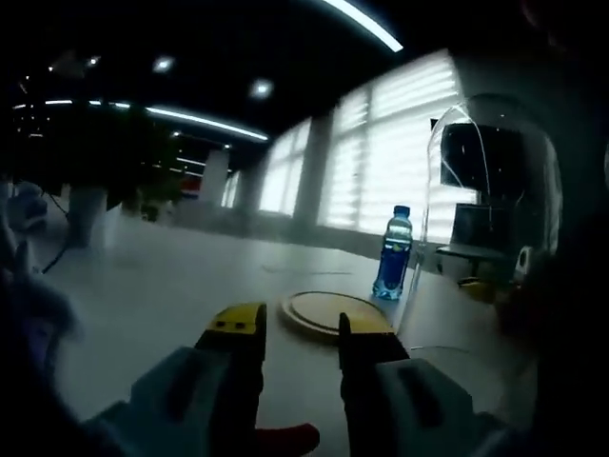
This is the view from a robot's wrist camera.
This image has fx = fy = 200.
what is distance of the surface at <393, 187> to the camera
1632mm or so.
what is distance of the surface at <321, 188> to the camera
2558mm or so.
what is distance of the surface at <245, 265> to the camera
541mm or so.
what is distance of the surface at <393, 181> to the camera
1644mm or so.
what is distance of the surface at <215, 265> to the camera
461mm or so.
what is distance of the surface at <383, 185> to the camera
1735mm or so.
